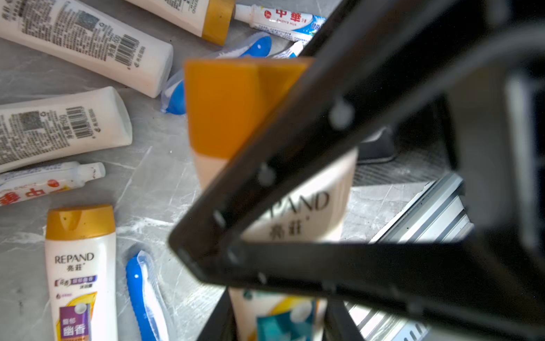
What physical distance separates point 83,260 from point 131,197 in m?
0.048

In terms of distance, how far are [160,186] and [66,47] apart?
106 millimetres

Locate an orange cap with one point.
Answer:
(229,107)

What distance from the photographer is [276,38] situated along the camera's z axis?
8.52 inches

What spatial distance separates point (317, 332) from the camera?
0.073 metres

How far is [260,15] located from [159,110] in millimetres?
112

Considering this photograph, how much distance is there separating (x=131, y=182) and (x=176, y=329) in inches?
4.98

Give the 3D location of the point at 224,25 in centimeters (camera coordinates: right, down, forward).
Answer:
(-3.8, -10.8, 18.4)

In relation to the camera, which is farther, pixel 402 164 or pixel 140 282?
pixel 140 282

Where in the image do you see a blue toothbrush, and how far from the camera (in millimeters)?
(145, 310), 191 millimeters

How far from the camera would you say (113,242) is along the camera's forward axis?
178 millimetres

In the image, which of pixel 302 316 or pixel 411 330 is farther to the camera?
pixel 411 330

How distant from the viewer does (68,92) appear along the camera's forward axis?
177mm

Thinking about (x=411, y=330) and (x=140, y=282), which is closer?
(x=140, y=282)

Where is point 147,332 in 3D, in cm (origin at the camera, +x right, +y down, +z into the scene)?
(-9.8, 12.0, 19.4)

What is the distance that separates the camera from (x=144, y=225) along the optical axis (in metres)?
0.199

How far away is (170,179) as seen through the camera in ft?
0.661

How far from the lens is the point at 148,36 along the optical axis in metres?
0.168

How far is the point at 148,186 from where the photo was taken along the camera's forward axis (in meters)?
0.197
